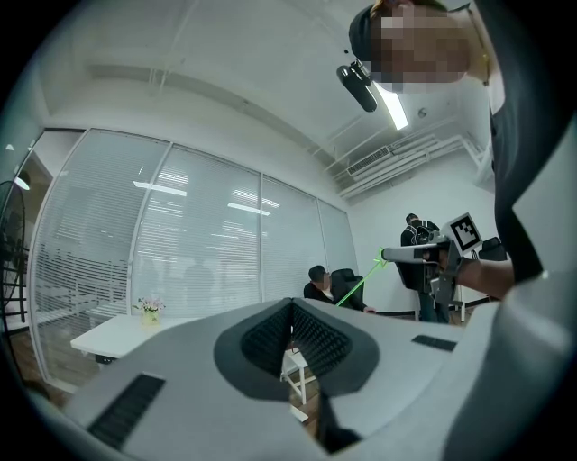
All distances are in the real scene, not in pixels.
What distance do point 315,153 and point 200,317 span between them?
3206 millimetres

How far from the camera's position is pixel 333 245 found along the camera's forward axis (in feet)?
7.254

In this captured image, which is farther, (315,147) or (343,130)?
(315,147)

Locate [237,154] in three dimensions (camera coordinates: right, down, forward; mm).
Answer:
(-625, -918, 1458)

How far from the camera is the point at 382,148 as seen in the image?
188.1cm

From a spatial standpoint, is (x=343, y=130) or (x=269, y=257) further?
(x=343, y=130)

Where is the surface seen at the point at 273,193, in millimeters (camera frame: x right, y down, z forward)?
(-201, -475, 1688)

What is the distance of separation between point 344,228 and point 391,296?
1.644m

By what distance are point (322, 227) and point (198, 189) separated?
1.756 m

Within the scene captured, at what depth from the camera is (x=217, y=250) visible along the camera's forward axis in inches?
42.65

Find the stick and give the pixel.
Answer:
[353, 291]

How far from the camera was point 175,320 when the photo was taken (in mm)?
694

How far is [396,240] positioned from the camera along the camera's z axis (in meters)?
2.214

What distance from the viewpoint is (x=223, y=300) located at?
987 mm

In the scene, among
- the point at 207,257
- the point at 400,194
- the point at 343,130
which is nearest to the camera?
the point at 207,257

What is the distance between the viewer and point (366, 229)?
8.781 ft

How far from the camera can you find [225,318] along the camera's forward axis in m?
0.074

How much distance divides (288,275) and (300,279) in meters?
0.197
